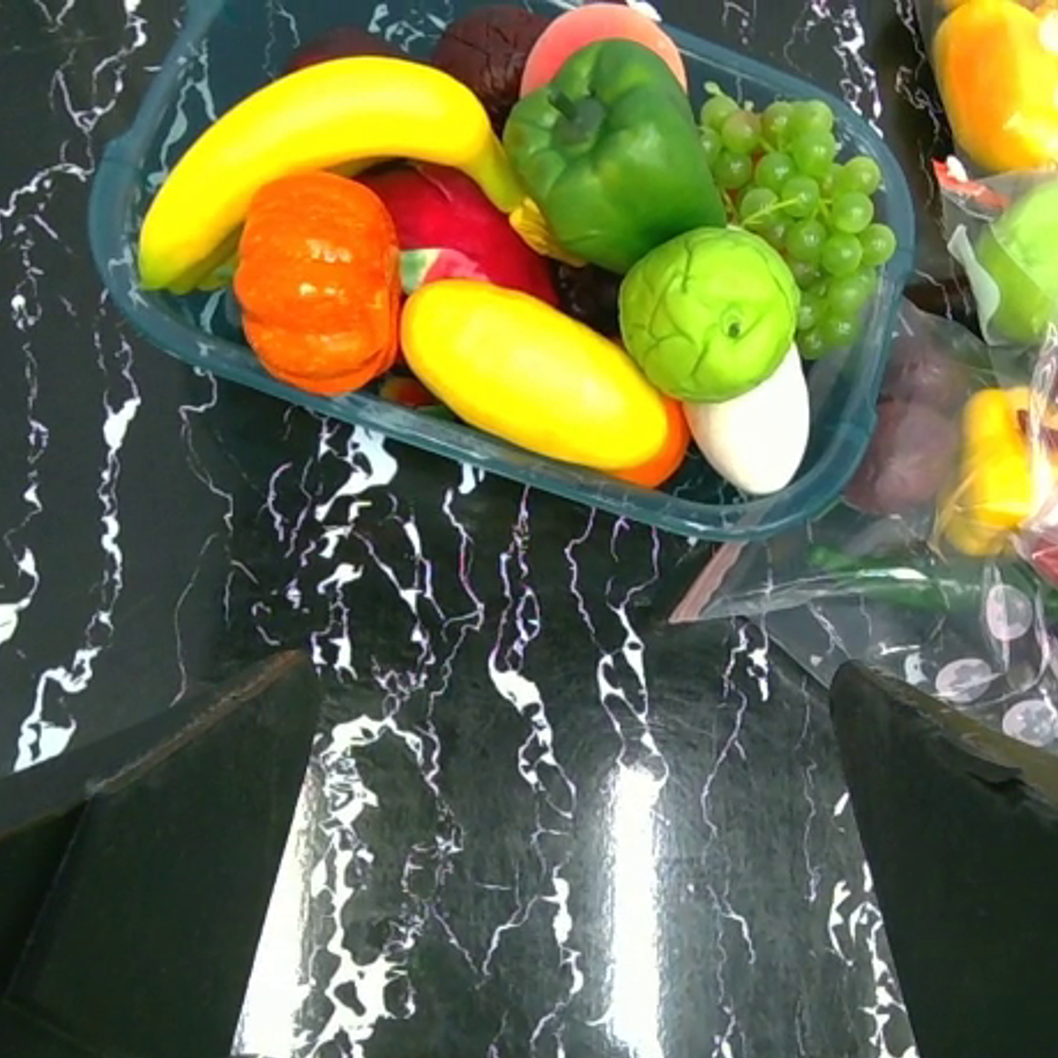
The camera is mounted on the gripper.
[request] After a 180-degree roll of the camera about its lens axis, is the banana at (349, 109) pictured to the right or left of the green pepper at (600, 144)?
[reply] Right
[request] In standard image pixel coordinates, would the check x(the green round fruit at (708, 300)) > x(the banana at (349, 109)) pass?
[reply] Yes
